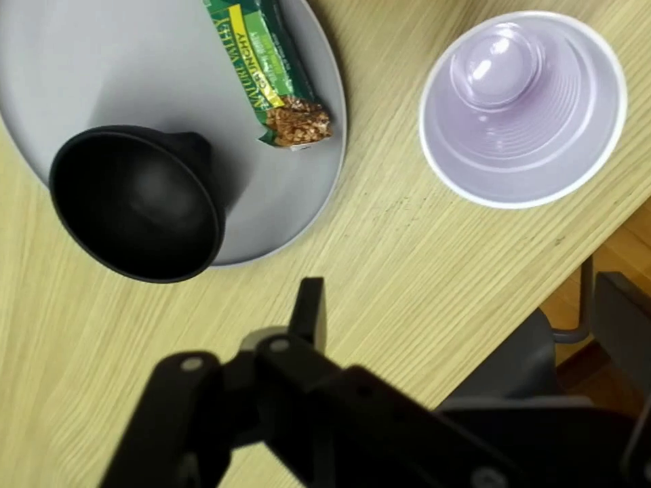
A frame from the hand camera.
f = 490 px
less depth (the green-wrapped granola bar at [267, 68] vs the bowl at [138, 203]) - The green-wrapped granola bar
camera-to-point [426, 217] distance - 38.7 cm
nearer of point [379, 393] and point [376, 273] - Point [379, 393]
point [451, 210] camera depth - 38.0 cm
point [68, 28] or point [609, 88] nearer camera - Point [609, 88]
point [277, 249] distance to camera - 40.9 cm
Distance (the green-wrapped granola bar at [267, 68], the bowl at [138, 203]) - 15.8 cm
